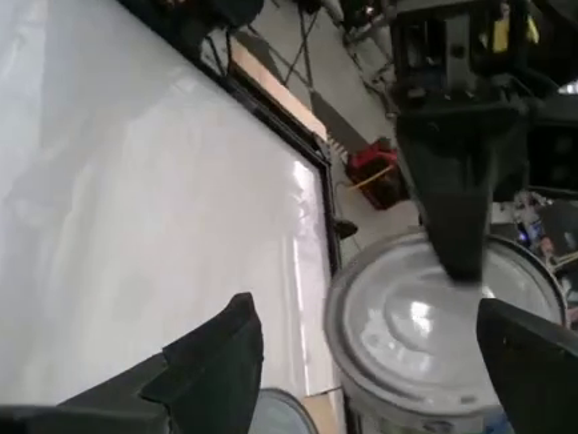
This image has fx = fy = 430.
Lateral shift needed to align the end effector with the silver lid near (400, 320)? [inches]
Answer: Best guess: 0.5 inches to the right.
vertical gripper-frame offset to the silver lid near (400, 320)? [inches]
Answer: It's 1.0 inches down.
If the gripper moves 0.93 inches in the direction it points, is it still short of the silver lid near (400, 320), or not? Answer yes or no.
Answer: yes
